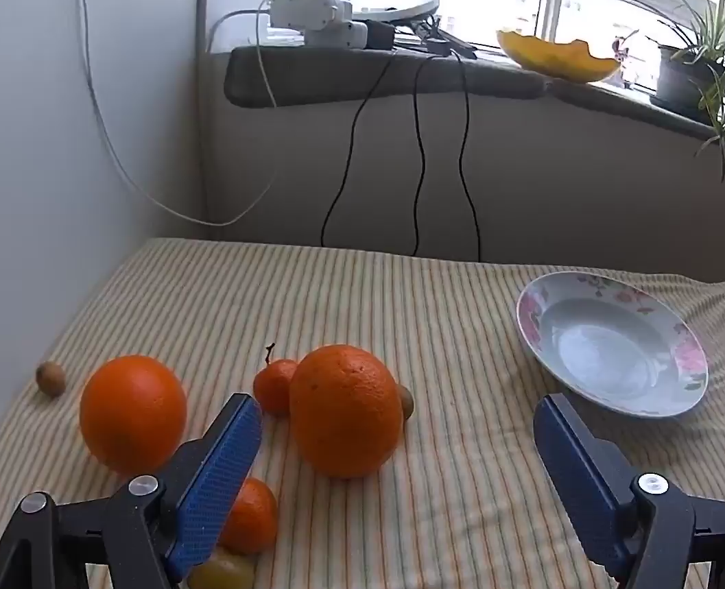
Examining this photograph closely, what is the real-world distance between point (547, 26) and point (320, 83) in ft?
3.194

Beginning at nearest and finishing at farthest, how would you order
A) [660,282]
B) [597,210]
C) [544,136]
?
[660,282], [544,136], [597,210]

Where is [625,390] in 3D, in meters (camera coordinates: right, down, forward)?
(0.203, 0.077, 0.277)

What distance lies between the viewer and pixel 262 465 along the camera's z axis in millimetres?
229

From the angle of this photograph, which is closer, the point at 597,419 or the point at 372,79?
the point at 597,419

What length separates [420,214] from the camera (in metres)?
0.562

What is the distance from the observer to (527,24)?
103.0cm

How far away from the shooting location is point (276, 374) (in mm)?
251

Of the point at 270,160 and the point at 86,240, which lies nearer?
the point at 86,240

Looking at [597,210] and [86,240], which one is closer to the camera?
[86,240]

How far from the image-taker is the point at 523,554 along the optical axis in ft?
0.599

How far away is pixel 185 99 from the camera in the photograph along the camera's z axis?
0.476m

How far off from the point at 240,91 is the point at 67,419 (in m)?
0.435

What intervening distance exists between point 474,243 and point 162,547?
592mm

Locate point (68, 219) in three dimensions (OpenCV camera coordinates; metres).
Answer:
(-0.260, -0.063, 0.301)

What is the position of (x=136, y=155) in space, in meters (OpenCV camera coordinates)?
(-0.249, -0.148, 0.395)

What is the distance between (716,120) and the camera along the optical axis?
37.3 cm

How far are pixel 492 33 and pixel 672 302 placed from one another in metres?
1.059

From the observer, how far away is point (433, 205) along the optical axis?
555mm

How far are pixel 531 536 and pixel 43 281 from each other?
15.52 inches

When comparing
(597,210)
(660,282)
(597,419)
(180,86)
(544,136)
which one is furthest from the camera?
(597,210)

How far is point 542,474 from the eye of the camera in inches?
8.87

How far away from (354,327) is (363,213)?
26.4 centimetres
